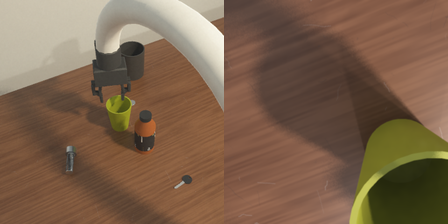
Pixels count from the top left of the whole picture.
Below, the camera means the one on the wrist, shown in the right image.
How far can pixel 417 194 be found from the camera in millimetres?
210

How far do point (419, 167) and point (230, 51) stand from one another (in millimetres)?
151

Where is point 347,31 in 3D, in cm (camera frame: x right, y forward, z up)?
(0.7, 20.7, 5.2)

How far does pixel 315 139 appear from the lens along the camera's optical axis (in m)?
0.23

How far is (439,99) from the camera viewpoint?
8.44 inches

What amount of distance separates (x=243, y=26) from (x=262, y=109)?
5.6cm

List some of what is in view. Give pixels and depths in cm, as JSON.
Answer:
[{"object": "cup", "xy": [423, 181], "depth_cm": 21.7}]

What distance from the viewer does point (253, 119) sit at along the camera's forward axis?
0.23m

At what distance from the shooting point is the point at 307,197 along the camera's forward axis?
237mm

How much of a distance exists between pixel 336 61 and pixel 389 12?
0.151ft

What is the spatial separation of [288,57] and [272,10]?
0.099 ft

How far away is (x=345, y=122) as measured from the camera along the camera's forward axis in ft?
0.73

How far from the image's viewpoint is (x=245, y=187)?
238 millimetres

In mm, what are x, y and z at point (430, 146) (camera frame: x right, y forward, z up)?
(41, 137, -15)

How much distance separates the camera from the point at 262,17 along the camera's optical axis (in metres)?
0.21
